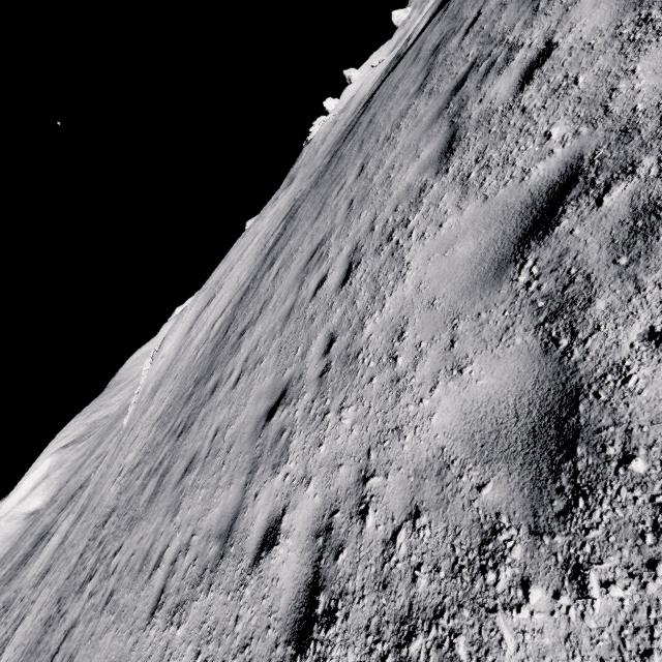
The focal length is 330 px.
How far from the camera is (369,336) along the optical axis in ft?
12.3

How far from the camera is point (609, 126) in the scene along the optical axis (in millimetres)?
2432

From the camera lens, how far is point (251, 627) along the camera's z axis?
2990 millimetres

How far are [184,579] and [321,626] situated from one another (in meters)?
3.39

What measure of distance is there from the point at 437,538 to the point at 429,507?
0.58ft

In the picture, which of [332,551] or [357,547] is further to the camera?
[332,551]

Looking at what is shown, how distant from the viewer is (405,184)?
16.8ft

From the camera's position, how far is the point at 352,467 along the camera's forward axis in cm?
293

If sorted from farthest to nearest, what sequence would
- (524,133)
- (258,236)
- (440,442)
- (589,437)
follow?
1. (258,236)
2. (524,133)
3. (440,442)
4. (589,437)

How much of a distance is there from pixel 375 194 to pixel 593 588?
5.96 metres

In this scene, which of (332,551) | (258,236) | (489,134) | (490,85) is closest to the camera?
(332,551)

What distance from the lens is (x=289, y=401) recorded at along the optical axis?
4746 millimetres

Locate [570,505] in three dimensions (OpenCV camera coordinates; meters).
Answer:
(1.12, 0.82, 1.55)

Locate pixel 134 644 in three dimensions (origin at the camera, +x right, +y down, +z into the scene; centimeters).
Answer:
(-296, 475, 500)

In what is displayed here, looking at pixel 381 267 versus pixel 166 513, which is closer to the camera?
pixel 381 267

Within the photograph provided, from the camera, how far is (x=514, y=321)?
90.1 inches

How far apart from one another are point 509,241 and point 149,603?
23.9 ft

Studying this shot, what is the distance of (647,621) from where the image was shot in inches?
47.5

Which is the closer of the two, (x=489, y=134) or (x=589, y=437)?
(x=589, y=437)

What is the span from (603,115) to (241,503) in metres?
5.45

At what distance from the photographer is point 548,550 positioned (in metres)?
1.53

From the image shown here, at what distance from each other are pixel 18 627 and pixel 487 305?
36.5 meters

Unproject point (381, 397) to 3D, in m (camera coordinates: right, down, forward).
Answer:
(0.47, 0.62, 3.07)
